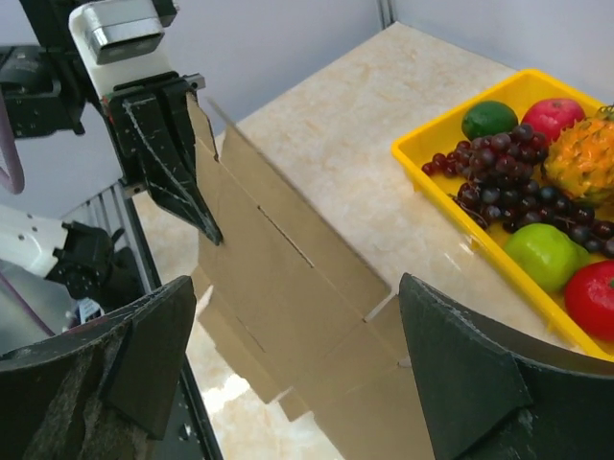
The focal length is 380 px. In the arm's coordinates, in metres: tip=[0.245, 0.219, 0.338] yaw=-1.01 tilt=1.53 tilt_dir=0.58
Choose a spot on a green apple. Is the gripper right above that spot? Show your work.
Green apple: at (540, 248)
Where the gripper would land: (351, 373)
Error right in the image ≈ 0.188 m
Error up in the image ≈ 0.151 m
Image right, in the arm's axes = (cos(yaw), sin(yaw)) = (cos(-1.01), sin(-1.01)) = (0.532, -0.847)
Image up, in the arm's axes = (-sin(yaw), cos(yaw)) = (0.847, 0.532)
Move = error right · image right + error up · image up = 0.188 · (0.532, -0.847) + 0.151 · (0.847, 0.532) = (0.228, -0.079) m
New position = tip + move = (0.245, 0.219) + (0.228, -0.079) = (0.473, 0.140) m
Length of the move = √(0.228² + (-0.079)²) = 0.241 m
Lined up (within 0.02 m)? 0.241 ≥ 0.02, so no
